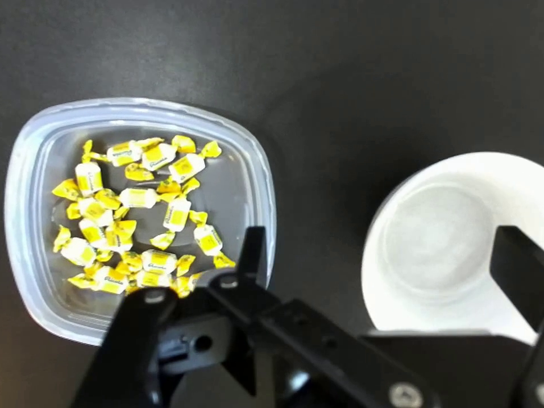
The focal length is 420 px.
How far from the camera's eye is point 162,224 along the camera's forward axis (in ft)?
1.103

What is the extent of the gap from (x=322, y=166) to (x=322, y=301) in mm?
119

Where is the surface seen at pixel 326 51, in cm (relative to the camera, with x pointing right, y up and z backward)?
(4.2, 11.6, -31.6)

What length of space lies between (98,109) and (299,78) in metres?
0.143

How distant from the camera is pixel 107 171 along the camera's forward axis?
1.078 ft

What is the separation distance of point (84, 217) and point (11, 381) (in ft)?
0.563

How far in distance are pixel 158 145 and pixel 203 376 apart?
21.0 cm

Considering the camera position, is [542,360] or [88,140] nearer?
[542,360]

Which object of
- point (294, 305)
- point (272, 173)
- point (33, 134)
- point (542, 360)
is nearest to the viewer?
point (542, 360)

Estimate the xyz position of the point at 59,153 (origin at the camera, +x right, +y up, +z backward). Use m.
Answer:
(-0.147, 0.035, -0.303)

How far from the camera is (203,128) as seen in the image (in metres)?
0.276

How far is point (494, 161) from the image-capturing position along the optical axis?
0.261 metres

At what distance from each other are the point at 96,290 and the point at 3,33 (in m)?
0.196

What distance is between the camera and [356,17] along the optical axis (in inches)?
12.22

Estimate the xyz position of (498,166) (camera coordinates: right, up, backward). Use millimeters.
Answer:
(152, 25, -269)

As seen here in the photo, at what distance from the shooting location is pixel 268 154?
0.333 m

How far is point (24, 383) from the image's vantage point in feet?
1.232

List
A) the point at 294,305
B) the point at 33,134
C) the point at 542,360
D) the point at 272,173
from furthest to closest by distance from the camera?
the point at 272,173, the point at 33,134, the point at 294,305, the point at 542,360

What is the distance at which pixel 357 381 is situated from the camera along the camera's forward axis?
0.071 meters

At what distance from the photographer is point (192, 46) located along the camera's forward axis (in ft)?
1.030

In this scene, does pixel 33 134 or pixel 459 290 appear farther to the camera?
pixel 459 290

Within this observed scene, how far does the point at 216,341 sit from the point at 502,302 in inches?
11.67

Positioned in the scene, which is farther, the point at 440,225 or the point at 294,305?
the point at 440,225
